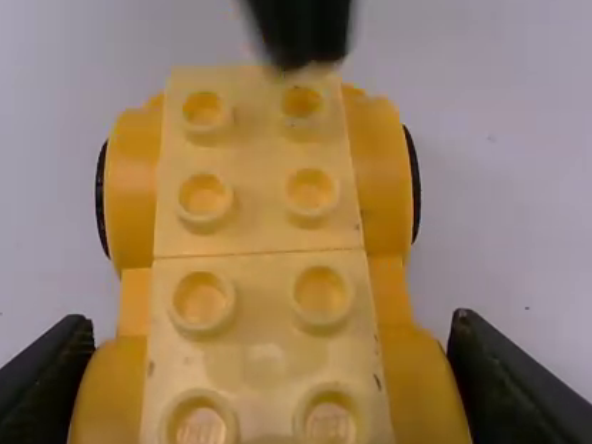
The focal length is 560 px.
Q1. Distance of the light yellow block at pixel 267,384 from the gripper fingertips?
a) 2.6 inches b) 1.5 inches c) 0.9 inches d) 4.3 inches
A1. c

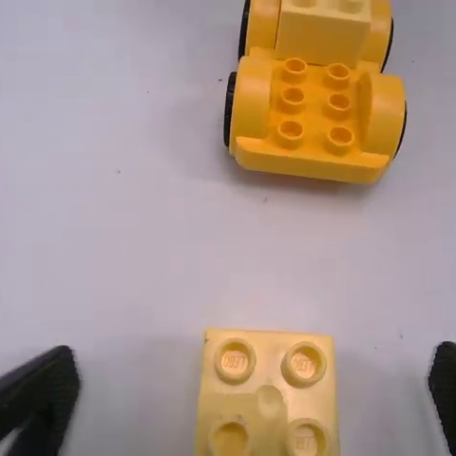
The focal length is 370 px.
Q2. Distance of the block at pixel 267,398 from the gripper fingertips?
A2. 0.4 inches

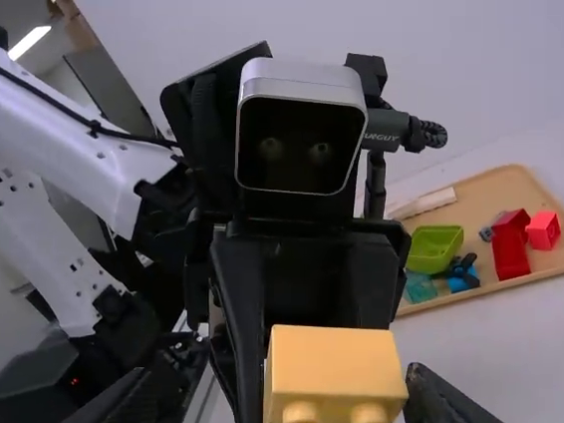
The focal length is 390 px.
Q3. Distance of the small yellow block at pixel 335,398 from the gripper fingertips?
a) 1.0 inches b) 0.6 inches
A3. b

